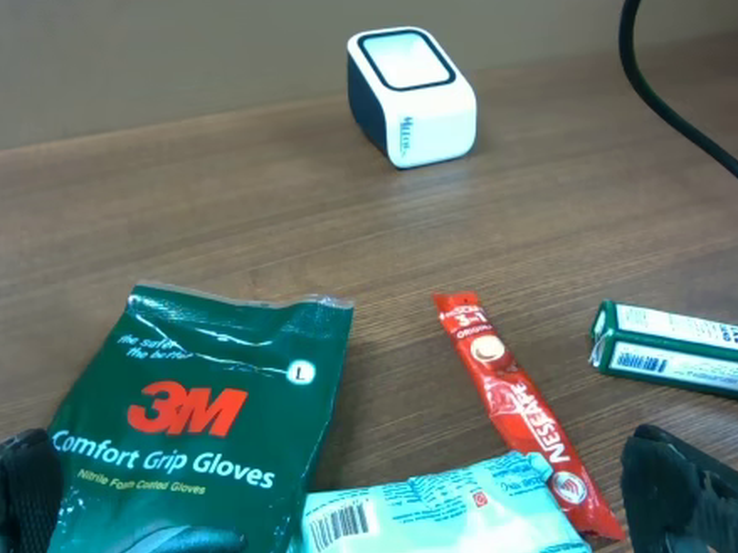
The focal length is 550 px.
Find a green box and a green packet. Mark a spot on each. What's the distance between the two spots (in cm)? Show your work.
Green box: pixel (688, 353), depth: about 27.9 cm
Green packet: pixel (187, 431), depth: about 25.3 cm
Gap across the image: about 25.2 cm
Depth gap = 27.9 - 25.3 = 2.6 cm
Straight-line distance = sqrt(gap across the image^2 + depth gap^2) = sqrt(25.2^2 + 2.6^2) = 25.3 cm
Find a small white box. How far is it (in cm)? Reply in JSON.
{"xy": [412, 98], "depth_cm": 46.1}
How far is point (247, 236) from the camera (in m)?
0.411
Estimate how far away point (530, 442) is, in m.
0.258
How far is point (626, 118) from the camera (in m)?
0.563
